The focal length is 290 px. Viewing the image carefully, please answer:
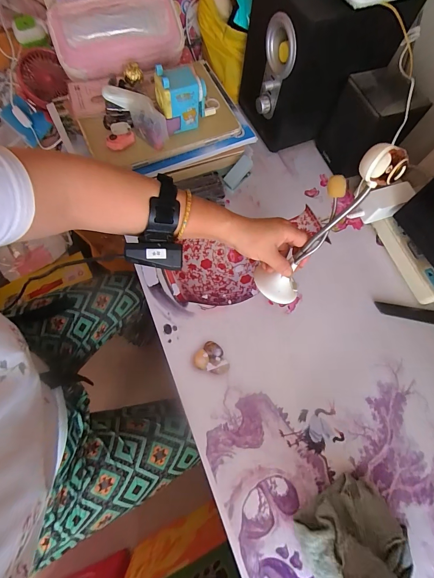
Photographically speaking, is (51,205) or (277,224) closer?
(51,205)

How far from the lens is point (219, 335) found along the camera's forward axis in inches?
17.40

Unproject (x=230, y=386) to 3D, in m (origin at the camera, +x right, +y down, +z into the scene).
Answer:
(0.019, 0.132, 0.418)

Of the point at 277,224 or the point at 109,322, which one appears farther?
the point at 109,322

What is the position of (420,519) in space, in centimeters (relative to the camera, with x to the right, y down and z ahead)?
(24.9, 27.9, 38.3)

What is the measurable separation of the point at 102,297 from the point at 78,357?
5.31 inches

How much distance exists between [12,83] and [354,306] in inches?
36.53

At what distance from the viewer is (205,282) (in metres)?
0.466

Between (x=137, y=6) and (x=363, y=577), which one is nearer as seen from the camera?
(x=363, y=577)

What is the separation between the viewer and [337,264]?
482mm

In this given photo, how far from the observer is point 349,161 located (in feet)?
1.684

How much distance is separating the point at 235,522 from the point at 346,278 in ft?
1.196

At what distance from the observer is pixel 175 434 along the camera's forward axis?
1.879ft

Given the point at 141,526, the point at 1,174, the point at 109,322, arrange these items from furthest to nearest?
the point at 141,526
the point at 109,322
the point at 1,174

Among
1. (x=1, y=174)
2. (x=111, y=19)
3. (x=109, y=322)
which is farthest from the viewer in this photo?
(x=109, y=322)

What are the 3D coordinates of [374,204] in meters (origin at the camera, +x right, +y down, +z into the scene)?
(0.254, -0.138, 0.454)

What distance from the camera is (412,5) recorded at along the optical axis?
0.360 meters

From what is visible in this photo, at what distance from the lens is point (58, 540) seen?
0.474 metres

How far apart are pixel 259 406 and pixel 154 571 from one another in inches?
25.46

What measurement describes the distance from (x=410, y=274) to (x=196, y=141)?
40.5cm

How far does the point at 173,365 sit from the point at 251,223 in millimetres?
226

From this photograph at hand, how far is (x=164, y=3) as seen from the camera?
1.471 feet

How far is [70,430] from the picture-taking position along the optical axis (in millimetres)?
477
